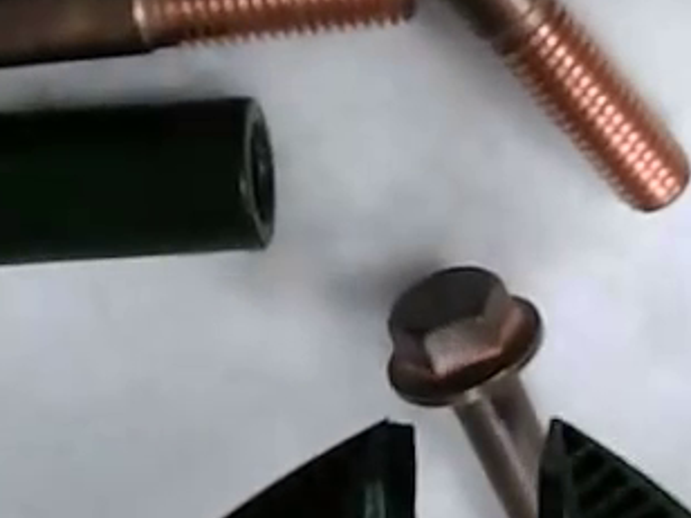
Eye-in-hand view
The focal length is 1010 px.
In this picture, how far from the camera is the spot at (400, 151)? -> 14.4 cm
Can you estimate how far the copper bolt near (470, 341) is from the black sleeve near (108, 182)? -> 5.0 cm
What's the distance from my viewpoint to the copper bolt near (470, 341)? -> 13.4 cm
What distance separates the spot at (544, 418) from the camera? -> 15.5 cm
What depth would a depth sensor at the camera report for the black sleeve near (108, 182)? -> 12.9 cm
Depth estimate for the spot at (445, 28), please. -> 13.7 cm
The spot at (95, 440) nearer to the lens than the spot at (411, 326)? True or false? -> false
